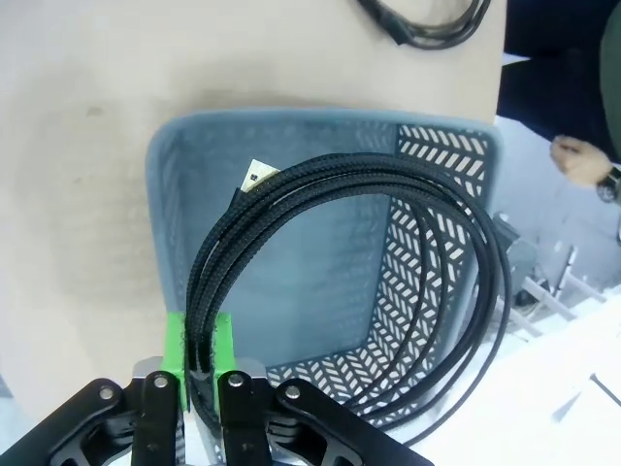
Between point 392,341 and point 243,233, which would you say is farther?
point 392,341

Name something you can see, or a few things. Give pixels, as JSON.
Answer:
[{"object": "coiled cable", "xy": [340, 194]}]

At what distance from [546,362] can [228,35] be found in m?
0.960

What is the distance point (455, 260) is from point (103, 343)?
35.0 cm

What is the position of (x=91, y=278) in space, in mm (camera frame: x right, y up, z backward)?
(-202, -35, -283)

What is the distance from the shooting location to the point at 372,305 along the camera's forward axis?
0.400 meters

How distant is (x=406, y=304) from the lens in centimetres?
34.3

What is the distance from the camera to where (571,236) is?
1782 millimetres

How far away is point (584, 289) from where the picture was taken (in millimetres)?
1976

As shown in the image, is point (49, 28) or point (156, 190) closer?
point (156, 190)

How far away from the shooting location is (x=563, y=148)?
496 mm

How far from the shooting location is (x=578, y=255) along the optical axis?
1910 millimetres

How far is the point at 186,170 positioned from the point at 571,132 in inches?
25.19

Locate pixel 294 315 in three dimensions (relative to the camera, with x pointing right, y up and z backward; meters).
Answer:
(-0.017, -0.081, -0.375)

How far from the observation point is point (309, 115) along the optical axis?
0.168m

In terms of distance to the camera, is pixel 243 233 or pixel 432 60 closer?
pixel 243 233

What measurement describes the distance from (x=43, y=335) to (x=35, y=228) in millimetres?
124

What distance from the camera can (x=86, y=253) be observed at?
0.272m
